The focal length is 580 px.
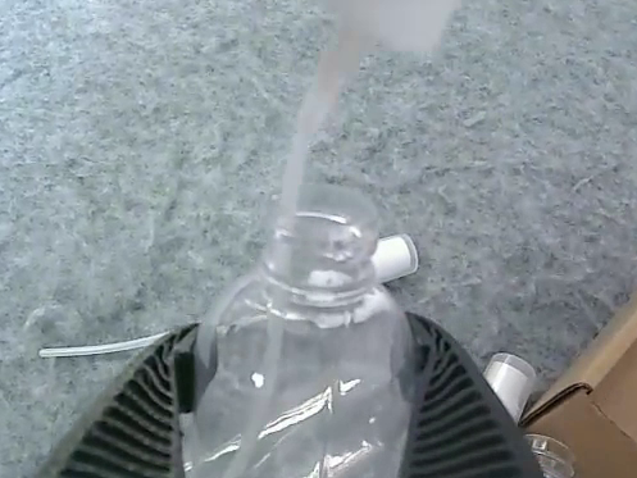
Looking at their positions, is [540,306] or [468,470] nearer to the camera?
[468,470]

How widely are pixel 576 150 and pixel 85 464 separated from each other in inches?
11.37

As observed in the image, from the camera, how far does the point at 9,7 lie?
1.041 feet

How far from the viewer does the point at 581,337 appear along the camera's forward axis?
0.25 metres

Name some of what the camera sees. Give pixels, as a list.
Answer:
- clear plastic bottle (299, 301)

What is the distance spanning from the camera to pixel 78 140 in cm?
27.2

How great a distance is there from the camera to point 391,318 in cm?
12.6

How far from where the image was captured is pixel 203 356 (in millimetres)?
119

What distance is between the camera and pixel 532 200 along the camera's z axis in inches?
10.99

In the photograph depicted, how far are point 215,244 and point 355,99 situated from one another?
11.3cm

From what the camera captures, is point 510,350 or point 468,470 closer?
point 468,470

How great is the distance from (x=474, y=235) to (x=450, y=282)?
0.03 meters

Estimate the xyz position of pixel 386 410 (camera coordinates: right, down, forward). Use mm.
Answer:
(14, 35, 118)

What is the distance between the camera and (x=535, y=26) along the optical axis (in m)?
0.36

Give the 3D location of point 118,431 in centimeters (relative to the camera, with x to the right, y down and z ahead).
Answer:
(-3.2, 3.1, 9.4)

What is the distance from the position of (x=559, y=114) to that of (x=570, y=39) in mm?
76

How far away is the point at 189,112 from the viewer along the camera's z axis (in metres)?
0.29
